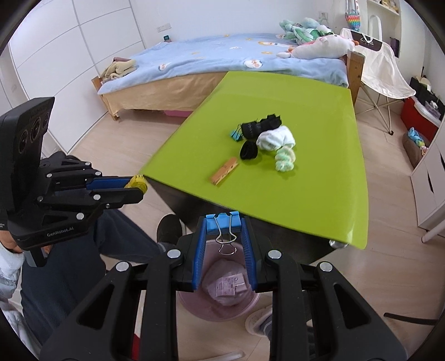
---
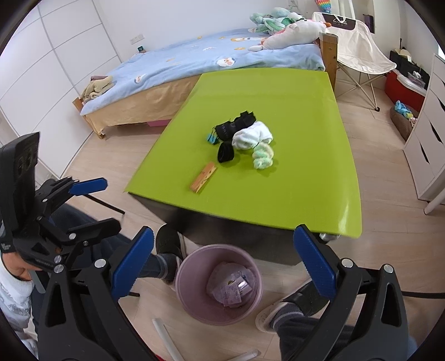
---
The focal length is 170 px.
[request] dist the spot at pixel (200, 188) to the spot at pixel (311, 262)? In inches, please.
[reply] Approximately 8.9 inches.
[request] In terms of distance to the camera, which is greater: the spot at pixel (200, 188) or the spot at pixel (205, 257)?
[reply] The spot at pixel (205, 257), I'd say.
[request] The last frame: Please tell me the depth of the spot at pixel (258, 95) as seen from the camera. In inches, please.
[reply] 16.8 inches, roughly.
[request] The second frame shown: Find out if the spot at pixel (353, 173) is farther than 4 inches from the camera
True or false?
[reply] True.
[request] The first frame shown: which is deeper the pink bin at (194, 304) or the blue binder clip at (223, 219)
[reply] The pink bin is the farther one.
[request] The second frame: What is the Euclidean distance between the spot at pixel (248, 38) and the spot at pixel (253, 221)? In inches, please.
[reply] I get 52.7 inches.
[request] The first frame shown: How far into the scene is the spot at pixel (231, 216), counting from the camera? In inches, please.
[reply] I'd estimate 5.0 inches.
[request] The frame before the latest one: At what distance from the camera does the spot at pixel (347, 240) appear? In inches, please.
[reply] Roughly 7.5 inches.
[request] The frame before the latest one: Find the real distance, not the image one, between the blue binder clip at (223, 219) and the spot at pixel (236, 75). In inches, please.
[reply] About 25.5 inches apart.
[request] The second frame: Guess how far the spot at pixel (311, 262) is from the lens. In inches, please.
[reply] Roughly 3.2 inches from the viewpoint.
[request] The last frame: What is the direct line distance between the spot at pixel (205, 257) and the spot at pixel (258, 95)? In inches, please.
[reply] Estimated: 18.6 inches.
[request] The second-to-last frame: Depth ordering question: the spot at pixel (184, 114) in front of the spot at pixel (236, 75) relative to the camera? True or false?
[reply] False.
